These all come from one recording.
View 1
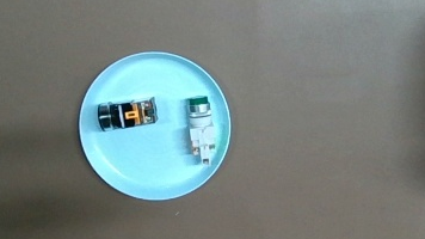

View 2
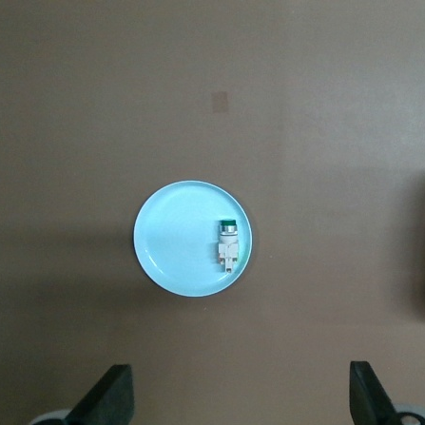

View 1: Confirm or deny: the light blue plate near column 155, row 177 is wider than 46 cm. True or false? False.
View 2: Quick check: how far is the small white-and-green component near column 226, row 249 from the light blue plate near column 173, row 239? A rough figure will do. 9 cm.
